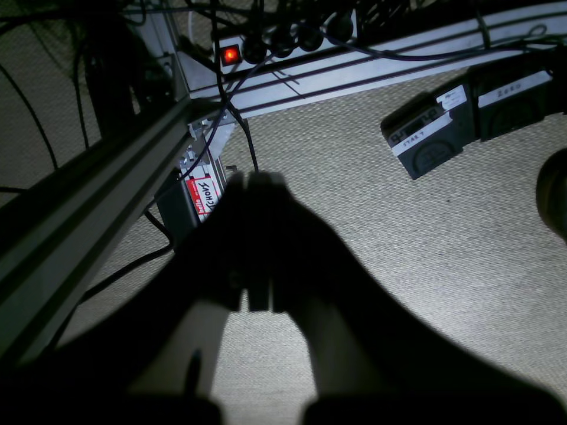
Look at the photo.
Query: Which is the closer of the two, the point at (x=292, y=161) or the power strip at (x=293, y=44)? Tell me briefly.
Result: Going with the power strip at (x=293, y=44).
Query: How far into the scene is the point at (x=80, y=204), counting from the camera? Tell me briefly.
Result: It's roughly 23.5 cm from the lens.
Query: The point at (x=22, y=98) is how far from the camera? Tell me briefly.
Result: About 63.0 cm from the camera.
